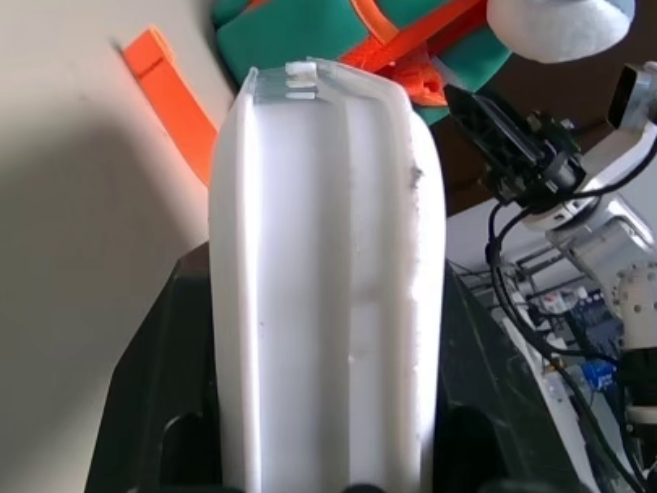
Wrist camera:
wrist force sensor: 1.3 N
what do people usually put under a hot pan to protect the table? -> a trivet
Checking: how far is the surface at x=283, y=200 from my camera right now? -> 0.078 metres, roughly.
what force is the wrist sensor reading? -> 1.3 N
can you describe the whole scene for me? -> a shiny white piece with raised edges fills the middle of the view, with black gripper parts on either side of it. behind it there's a pale surface with an orange strip, and some green and orange items at the top. on the right there's a white and silver robot arm with black cables, plus some clutter in the background.
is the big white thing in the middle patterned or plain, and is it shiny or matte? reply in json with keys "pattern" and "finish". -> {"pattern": "plain", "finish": "shiny"}
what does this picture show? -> a close-up wrist or gripper view of a glossy white piece in front of a pale surface, with green and orange items and another robot arm behind it.
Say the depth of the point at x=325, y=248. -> Approximately 0.078 metres.
